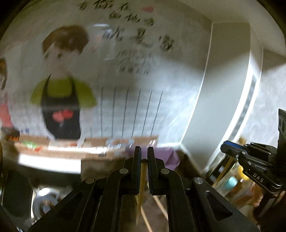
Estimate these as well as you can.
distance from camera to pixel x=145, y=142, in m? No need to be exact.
0.48 m.
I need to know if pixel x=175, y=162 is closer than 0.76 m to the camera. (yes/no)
Yes.
